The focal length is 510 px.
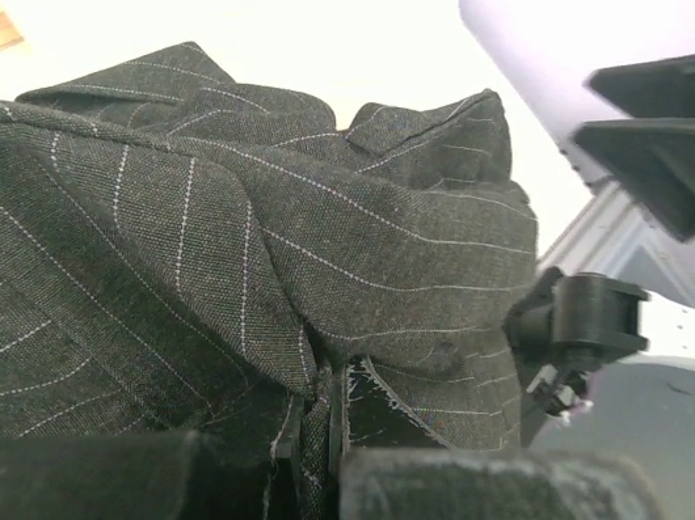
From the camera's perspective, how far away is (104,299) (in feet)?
0.34

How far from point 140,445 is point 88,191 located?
0.245 feet

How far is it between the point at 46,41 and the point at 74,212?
437 millimetres

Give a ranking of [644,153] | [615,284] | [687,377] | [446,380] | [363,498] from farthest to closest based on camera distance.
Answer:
[687,377] → [615,284] → [644,153] → [446,380] → [363,498]

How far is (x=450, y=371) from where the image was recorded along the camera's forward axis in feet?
0.46

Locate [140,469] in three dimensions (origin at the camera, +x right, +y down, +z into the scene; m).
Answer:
(-0.013, 0.013, 0.032)

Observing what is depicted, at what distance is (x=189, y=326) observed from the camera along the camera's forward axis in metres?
0.11

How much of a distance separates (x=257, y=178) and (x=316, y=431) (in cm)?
5.1

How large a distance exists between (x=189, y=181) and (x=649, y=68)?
301 millimetres

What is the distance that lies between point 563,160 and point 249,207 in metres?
0.69

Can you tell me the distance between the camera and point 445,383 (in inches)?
5.51

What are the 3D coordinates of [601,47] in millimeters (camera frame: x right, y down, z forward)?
(318, -266, 624)

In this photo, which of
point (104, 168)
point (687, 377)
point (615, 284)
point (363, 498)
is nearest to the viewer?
point (363, 498)

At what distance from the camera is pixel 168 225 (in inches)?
3.74

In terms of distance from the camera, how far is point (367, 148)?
0.12 metres

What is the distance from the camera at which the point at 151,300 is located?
0.343ft

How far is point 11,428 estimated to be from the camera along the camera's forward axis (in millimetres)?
95

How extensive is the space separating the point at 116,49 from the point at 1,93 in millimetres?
106

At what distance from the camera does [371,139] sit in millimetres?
126

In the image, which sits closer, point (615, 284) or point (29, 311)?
point (29, 311)

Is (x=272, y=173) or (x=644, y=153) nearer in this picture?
(x=272, y=173)

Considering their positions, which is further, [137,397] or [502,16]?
[502,16]

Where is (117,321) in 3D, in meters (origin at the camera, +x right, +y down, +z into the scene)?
(-0.047, 0.012, 0.104)
